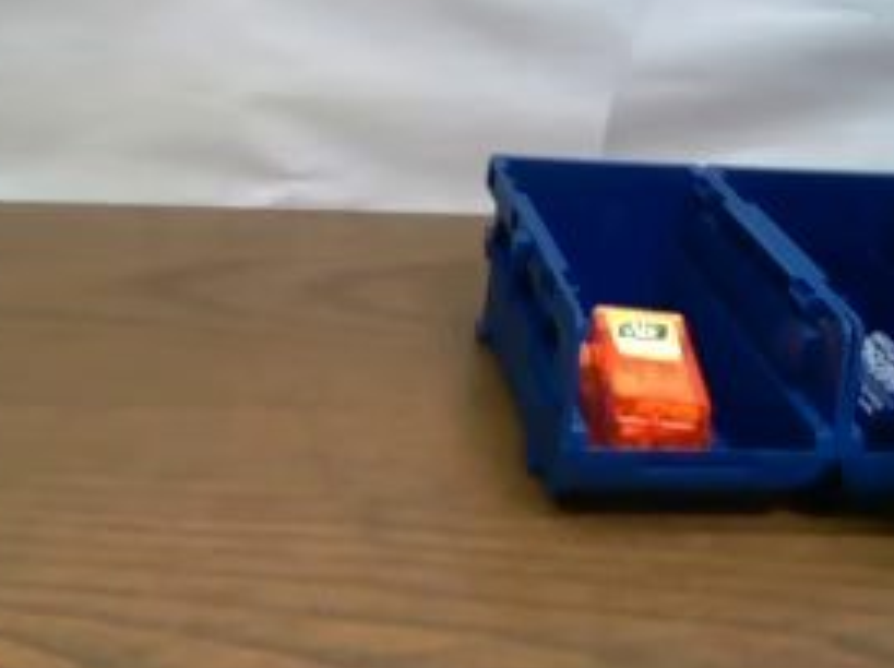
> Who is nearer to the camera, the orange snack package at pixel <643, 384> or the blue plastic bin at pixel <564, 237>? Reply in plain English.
It's the orange snack package.
